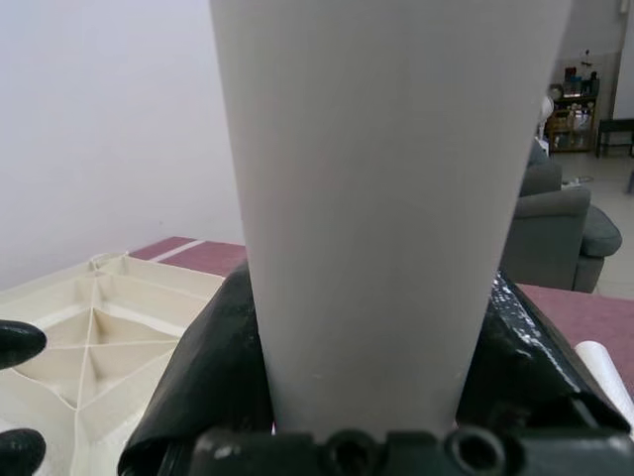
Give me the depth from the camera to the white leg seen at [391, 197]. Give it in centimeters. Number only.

5.7

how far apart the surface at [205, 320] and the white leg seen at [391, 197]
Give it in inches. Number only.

1.4

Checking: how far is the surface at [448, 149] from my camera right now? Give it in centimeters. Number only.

5.4

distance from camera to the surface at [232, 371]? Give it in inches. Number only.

2.3

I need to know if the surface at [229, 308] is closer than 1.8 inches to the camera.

Nope.

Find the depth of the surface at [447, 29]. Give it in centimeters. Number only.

4.7

